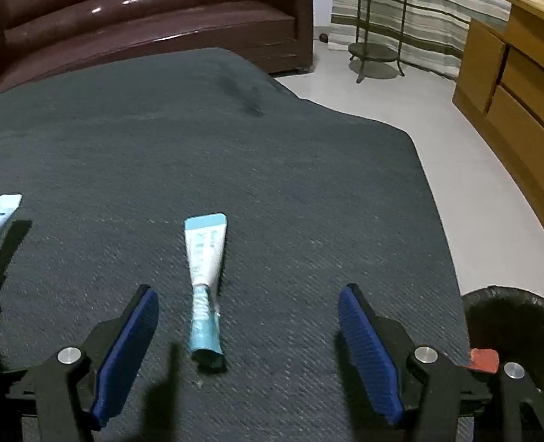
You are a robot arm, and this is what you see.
The depth of pixel x=391, y=123 is 1270 millimeters.
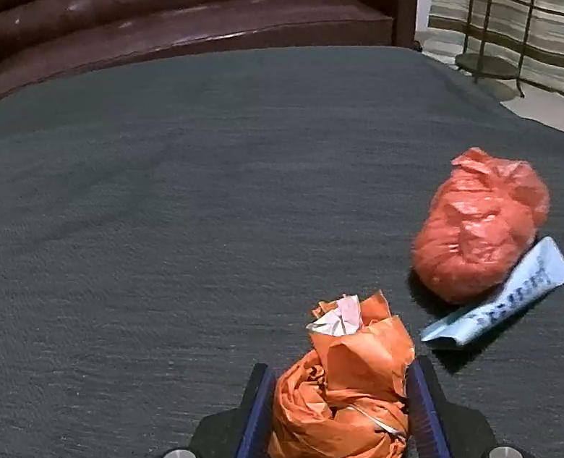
The depth of pixel x=487, y=112 is 355 millimeters.
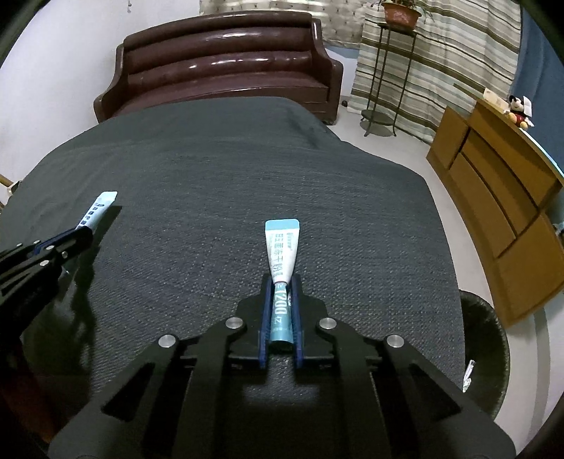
The depth of pixel x=446, y=325 is 102 millimeters.
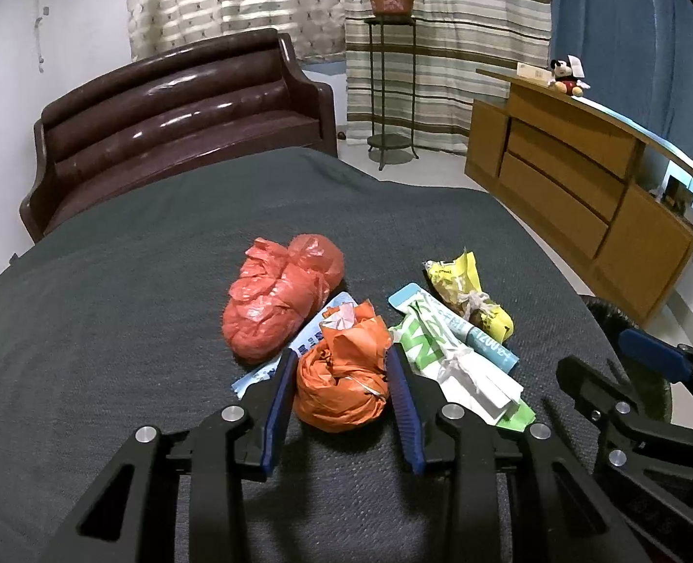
The depth of pixel x=461, y=60 is 1344 millimeters.
